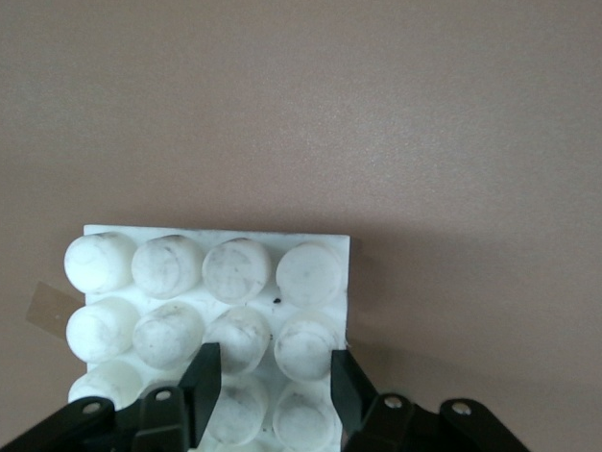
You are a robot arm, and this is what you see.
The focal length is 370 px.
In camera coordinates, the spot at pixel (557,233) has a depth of 0.156 meters.
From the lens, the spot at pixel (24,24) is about 0.180 meters away.
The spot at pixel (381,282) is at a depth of 0.167 meters.
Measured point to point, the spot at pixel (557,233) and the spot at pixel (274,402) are 0.141 meters apart.
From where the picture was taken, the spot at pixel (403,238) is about 0.165 meters away.
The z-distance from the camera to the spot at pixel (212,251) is 0.145 meters.
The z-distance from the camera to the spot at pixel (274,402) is 0.158 meters.
